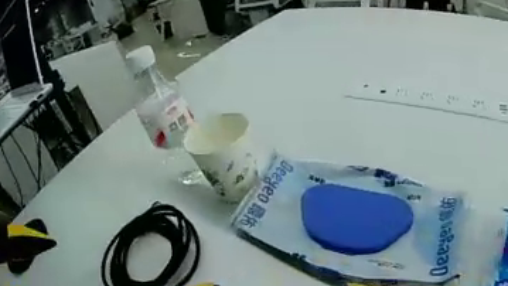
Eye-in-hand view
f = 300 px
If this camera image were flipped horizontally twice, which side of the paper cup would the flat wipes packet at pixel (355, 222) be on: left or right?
Right
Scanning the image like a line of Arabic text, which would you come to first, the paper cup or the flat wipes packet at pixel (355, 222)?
The flat wipes packet
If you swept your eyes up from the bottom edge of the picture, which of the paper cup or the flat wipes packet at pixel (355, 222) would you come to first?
The flat wipes packet
